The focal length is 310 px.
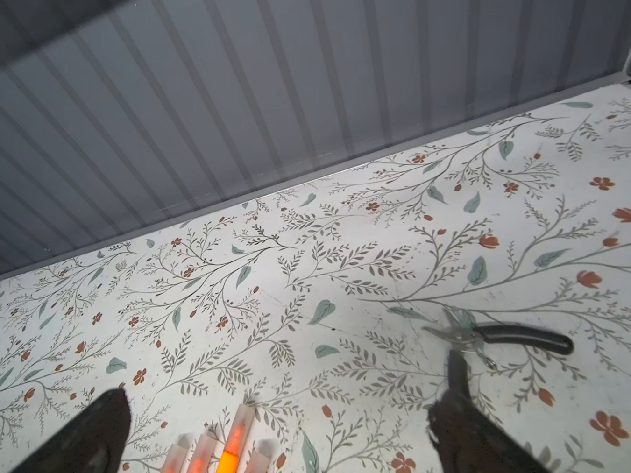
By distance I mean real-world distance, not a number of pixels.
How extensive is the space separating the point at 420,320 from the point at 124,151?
0.464 m

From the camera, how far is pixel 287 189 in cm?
47.1

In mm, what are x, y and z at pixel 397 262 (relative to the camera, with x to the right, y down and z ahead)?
(82, 25, 338)

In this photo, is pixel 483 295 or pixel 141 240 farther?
pixel 141 240

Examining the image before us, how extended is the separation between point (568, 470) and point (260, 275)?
29.2 centimetres

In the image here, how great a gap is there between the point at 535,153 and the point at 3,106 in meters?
0.685

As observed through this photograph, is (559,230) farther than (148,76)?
No

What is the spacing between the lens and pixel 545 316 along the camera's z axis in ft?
0.883

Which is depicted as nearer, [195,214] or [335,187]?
[335,187]

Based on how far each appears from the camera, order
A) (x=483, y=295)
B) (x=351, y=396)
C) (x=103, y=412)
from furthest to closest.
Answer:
(x=483, y=295), (x=351, y=396), (x=103, y=412)

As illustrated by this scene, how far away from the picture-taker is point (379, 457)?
9.38 inches

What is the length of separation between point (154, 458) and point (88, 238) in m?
0.461

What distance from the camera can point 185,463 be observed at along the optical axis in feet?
0.883

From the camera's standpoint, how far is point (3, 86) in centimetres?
37.4

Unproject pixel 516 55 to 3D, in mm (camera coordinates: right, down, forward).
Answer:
(249, -213, 419)

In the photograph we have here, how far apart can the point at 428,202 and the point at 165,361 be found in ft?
1.125

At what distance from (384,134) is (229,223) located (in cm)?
26.2

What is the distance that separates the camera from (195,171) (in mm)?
491

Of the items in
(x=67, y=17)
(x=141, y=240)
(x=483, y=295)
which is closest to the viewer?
(x=483, y=295)

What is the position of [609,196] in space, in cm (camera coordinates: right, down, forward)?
(26.6, -3.5, 31.8)

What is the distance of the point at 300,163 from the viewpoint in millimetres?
499

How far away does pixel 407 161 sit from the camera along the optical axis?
43.1cm

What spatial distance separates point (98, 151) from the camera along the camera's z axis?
1.479ft
